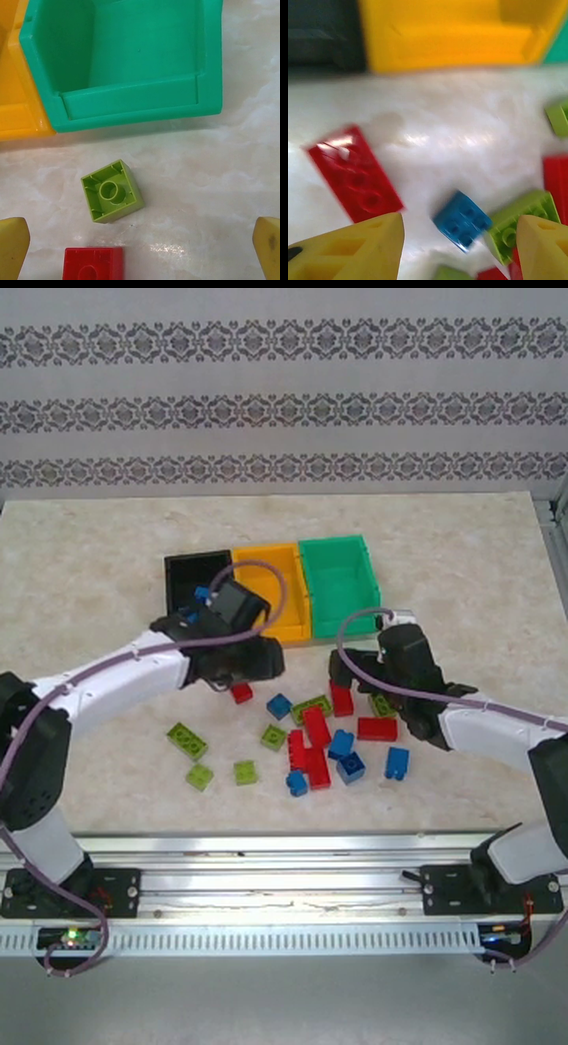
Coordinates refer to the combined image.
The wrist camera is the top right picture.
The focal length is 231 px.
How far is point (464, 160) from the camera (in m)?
0.189
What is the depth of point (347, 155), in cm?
14.0
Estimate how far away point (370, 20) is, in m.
0.108
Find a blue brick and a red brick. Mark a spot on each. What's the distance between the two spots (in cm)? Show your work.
Blue brick: at (462, 220), depth ≈ 17.0 cm
Red brick: at (354, 175), depth ≈ 14.1 cm
Difference in the image plane ≈ 7.7 cm
Depth difference = 17.0 - 14.1 = 2.9 cm
Total distance = √(difference in the image plane² + depth difference²) = √(7.7² + 2.9²) = 8.2 cm
